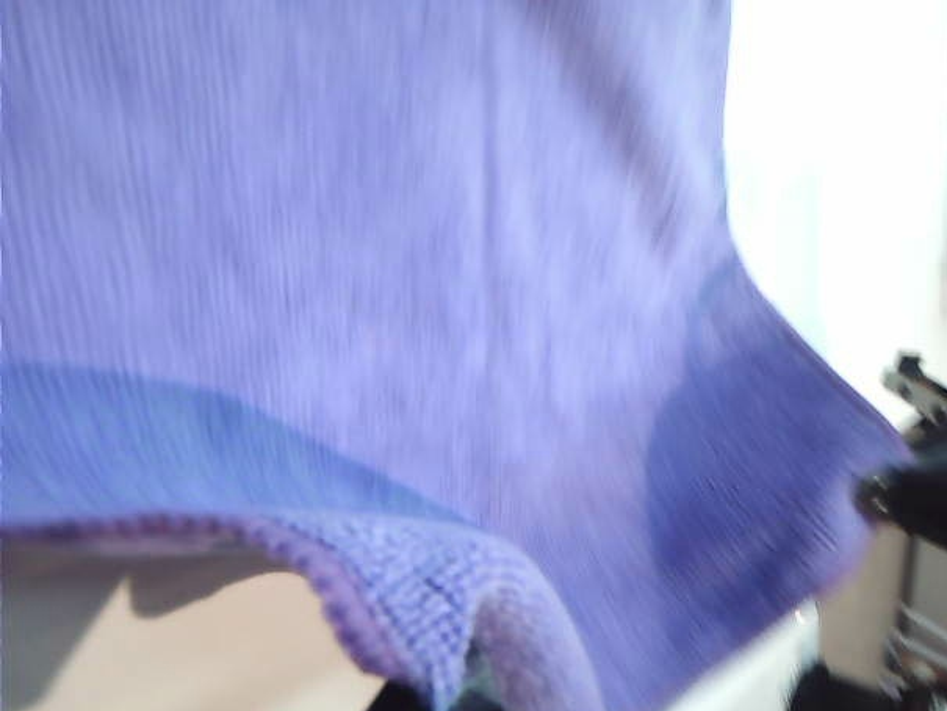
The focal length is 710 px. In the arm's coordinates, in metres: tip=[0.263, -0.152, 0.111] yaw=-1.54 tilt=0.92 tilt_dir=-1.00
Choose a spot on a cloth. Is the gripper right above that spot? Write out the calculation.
Cloth: pixel (384, 304)
Spot straight below the gripper: (183, 534)
Gap right in the image ≈ 0.051 m
Gap up in the image ≈ 0.049 m
Image right, in the arm's axes = (cos(yaw), sin(yaw)) = (cos(-1.54), sin(-1.54)) = (0.031, -1.000)
Image up, in the arm's axes = (-sin(yaw), cos(yaw)) = (1.000, 0.031)
Move = gap right · image right + gap up · image up = 0.051 · (0.031, -1.000) + 0.049 · (1.000, 0.031) = (0.051, -0.049) m
Goal = tip + move = (0.263, -0.152) + (0.051, -0.049) = (0.314, -0.201) m
Distance to move = √(0.051² + (-0.049)²) = 0.071 m
Lined up (within 0.02 m)? 0.071 ≥ 0.02, so no
